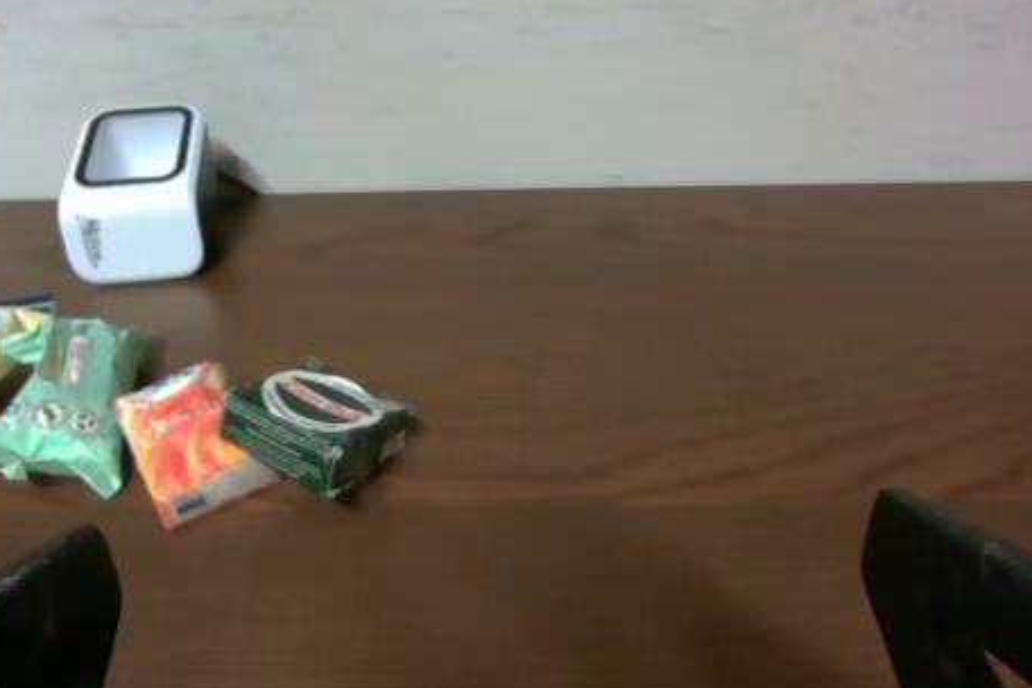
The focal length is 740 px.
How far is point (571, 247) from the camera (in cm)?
52.6
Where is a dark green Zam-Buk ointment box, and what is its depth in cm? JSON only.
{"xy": [320, 426], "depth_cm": 31.1}
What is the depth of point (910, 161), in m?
0.60
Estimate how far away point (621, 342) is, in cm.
42.5
